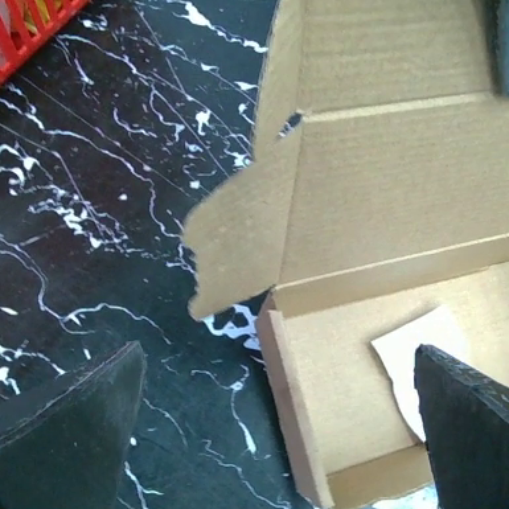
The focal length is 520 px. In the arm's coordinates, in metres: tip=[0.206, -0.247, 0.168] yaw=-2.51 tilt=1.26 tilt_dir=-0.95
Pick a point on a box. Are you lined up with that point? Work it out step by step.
Box: at (419, 192)
Going straight down, the gripper lands at: (272, 430)
Gap right in the image ≈ 0.057 m
Gap up in the image ≈ 0.076 m
Image right, in the arm's axes = (cos(yaw), sin(yaw)) = (cos(-2.51), sin(-2.51)) = (-0.807, -0.590)
Image up, in the arm's axes = (-sin(yaw), cos(yaw)) = (0.590, -0.807)
Move = gap right * image right + gap up * image up = 0.057 * (-0.807, -0.590) + 0.076 * (0.590, -0.807) = (-0.001, -0.095) m
Goal = tip + move = (0.206, -0.247) + (-0.001, -0.095) = (0.205, -0.342) m
Length of the move = sqrt((-0.001)^2 + (-0.095)^2) = 0.095 m
Lined up (within 0.02 m)? 0.095 >= 0.02, so no
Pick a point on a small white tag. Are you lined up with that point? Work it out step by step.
Small white tag: at (436, 328)
Going straight down, the gripper lands at: (272, 430)
Gap right in the image ≈ 0.093 m
Gap up in the image ≈ 0.055 m
Image right, in the arm's axes = (cos(yaw), sin(yaw)) = (cos(-2.51), sin(-2.51)) = (-0.807, -0.590)
Image up, in the arm's axes = (-sin(yaw), cos(yaw)) = (0.590, -0.807)
Move = gap right * image right + gap up * image up = 0.093 * (-0.807, -0.590) + 0.055 * (0.590, -0.807) = (-0.043, -0.099) m
Goal = tip + move = (0.206, -0.247) + (-0.043, -0.099) = (0.163, -0.346) m
Length of the move = sqrt((-0.043)^2 + (-0.099)^2) = 0.108 m
Lined up (within 0.02 m)? 0.108 >= 0.02, so no
